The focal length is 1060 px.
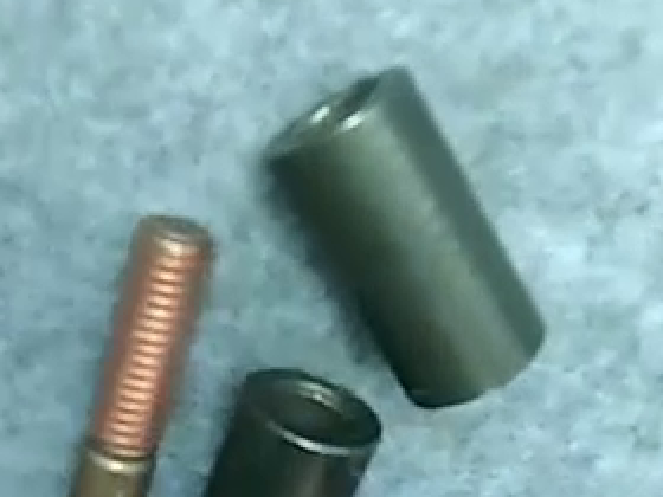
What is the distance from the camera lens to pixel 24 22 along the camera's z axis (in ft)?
0.386

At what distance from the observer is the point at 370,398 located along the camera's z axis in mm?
134

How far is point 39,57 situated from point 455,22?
45 millimetres

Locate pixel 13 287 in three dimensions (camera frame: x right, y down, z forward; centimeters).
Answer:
(-3.8, 0.5, 12.7)

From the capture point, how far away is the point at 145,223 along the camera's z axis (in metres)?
0.123

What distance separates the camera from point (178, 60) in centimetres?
11.9

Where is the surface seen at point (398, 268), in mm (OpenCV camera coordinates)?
(7, 2, 112)

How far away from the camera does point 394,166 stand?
0.109m

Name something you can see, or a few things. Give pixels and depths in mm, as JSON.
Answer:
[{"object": "copper threaded bolt", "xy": [124, 394], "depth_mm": 125}]

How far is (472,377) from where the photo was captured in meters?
0.116

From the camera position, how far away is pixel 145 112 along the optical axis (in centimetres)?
12.1

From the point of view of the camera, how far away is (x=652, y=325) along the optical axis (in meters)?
0.131

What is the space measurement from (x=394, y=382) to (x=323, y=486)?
0.059 ft
